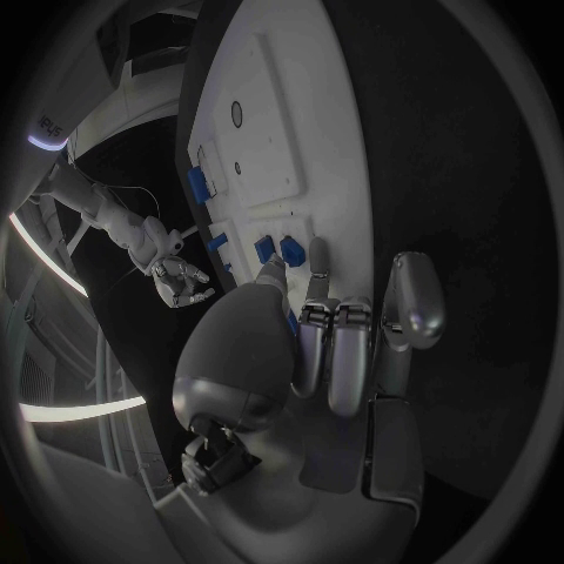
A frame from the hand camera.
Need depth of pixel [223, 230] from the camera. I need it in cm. 28.8 centimeters.
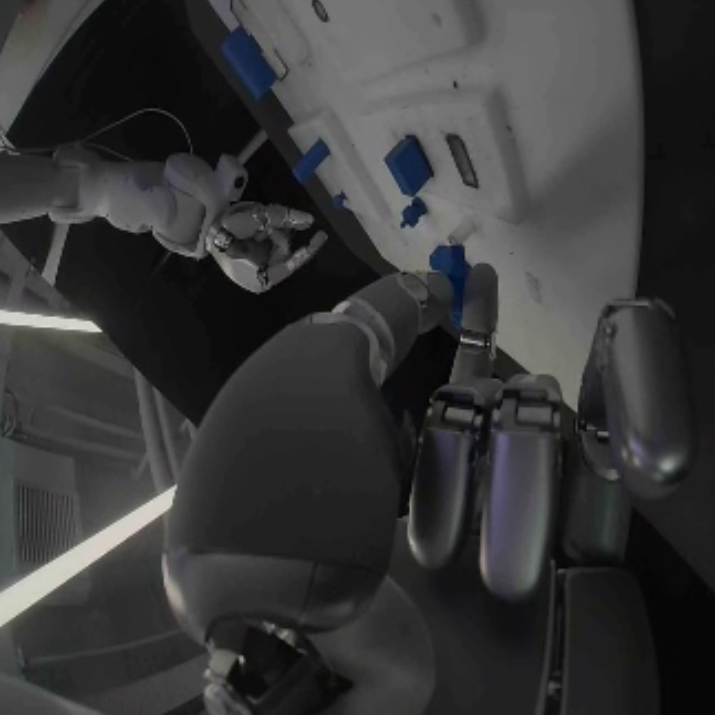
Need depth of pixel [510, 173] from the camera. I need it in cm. 10.4 centimeters.
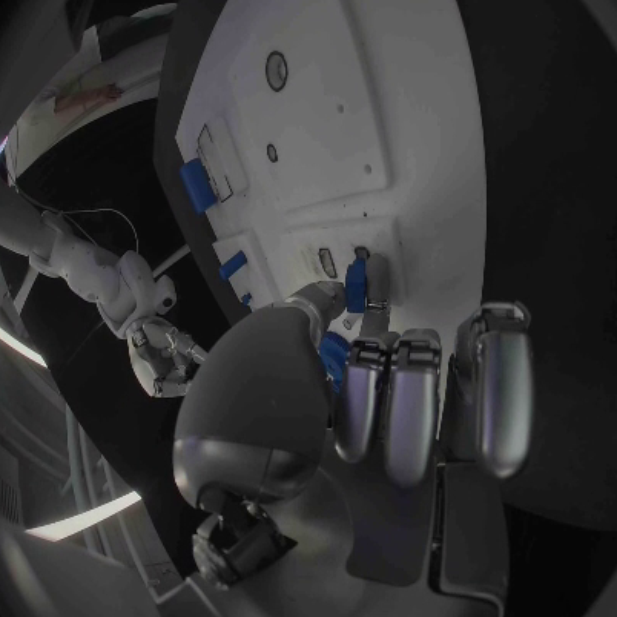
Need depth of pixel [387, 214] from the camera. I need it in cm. 11.9 centimeters.
